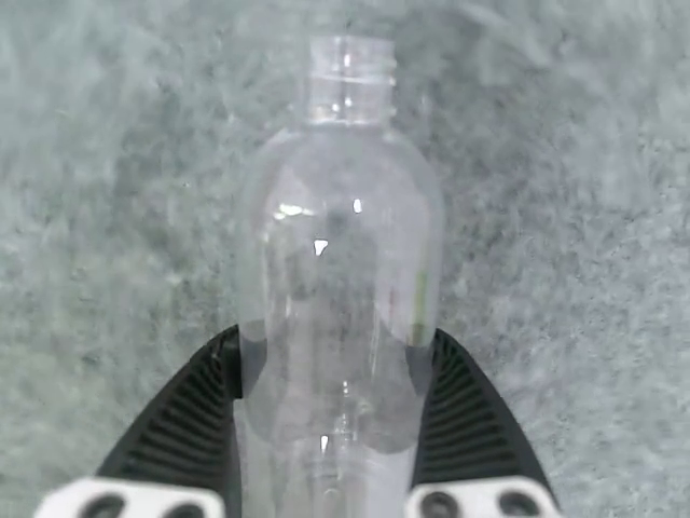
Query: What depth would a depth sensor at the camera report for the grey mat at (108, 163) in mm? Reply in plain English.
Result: The estimated depth of the grey mat at (108, 163) from the camera is 128 mm.
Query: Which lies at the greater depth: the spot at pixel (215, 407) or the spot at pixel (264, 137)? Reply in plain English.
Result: Of the two, the spot at pixel (215, 407) and the spot at pixel (264, 137), the farther is the spot at pixel (264, 137).
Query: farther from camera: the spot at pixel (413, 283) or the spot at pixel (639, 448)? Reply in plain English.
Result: From the camera's viewpoint, the farther of the spot at pixel (413, 283) and the spot at pixel (639, 448) is the spot at pixel (639, 448).
